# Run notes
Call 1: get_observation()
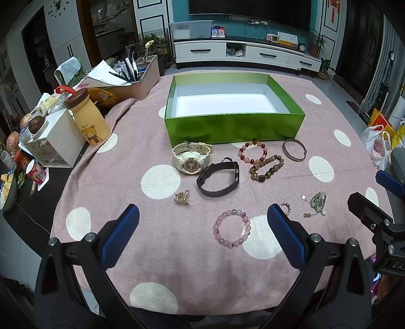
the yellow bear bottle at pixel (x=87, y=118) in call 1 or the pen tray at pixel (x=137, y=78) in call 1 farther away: pen tray
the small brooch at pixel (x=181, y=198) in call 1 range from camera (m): 0.236
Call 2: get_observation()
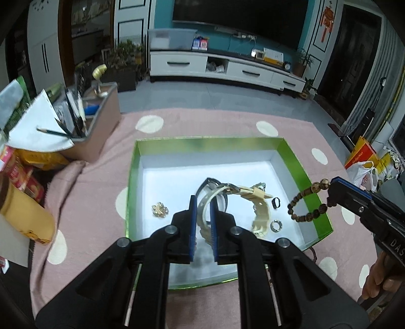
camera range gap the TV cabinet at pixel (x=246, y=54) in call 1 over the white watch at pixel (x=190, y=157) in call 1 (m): 1.263
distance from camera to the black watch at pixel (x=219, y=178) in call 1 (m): 0.262
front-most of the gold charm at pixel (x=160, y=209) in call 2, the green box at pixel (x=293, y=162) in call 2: gold charm
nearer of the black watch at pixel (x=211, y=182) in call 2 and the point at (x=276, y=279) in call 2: point at (x=276, y=279) in call 2
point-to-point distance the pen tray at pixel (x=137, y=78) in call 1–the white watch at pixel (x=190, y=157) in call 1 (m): 0.355
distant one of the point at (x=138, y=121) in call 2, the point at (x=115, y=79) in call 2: point at (x=115, y=79) in call 2
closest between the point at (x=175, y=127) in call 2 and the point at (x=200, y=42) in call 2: point at (x=175, y=127) in call 2
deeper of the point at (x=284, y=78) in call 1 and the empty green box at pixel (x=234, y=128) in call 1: point at (x=284, y=78) in call 1
